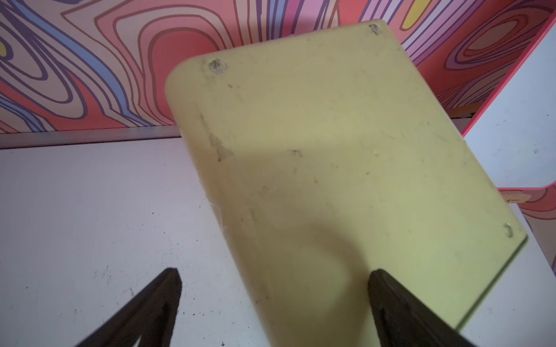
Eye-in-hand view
Q1. how much do we translate the arm in the plane at right angles to the fingers to target the drawer chest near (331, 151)
In mm, please.
A1. 30 to the right, then 47 up

Q2. what's the forward distance to the drawer chest from the fingertips along the gripper's pointing direction
In mm, please. Leave out the unit.
A2. 43

